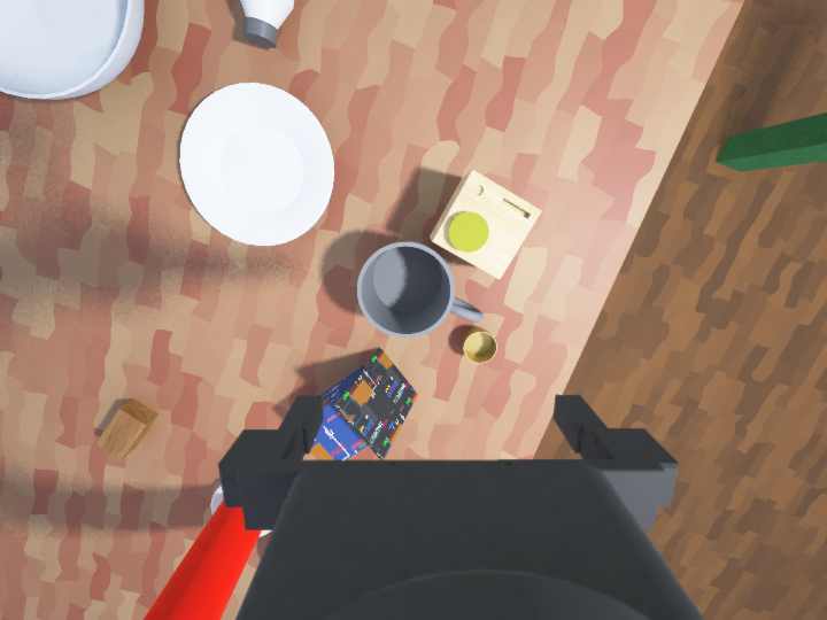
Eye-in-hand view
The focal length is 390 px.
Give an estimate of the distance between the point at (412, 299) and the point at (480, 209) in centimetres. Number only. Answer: 13.9
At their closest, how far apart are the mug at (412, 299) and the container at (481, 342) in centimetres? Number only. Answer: 2.0
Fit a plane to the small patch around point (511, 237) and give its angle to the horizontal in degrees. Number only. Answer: 0
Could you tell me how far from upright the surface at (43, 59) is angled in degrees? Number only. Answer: 56
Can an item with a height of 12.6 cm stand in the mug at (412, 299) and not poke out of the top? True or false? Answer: False.
